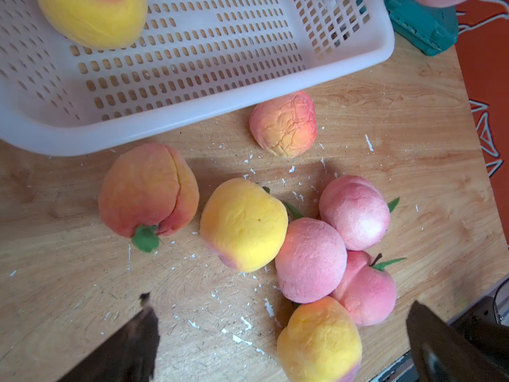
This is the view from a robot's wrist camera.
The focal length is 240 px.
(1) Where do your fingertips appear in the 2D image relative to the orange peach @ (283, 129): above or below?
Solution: below
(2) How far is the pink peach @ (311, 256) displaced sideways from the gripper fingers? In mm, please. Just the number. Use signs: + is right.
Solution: +34
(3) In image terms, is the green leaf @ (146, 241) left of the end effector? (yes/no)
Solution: yes
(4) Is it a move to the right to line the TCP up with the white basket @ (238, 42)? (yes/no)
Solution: no
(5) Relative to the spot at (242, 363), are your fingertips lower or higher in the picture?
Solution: higher
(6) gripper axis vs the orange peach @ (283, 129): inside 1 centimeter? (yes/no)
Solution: no
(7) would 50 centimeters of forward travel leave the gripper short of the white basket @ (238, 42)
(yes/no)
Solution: no
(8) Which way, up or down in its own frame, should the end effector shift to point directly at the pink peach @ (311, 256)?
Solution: down
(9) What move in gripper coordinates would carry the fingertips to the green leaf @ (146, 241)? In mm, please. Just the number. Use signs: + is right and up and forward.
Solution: -100, -34, +86
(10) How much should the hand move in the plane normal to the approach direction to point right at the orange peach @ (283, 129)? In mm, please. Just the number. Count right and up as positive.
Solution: +10, +26
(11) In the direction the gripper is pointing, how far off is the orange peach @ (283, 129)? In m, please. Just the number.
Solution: 0.173
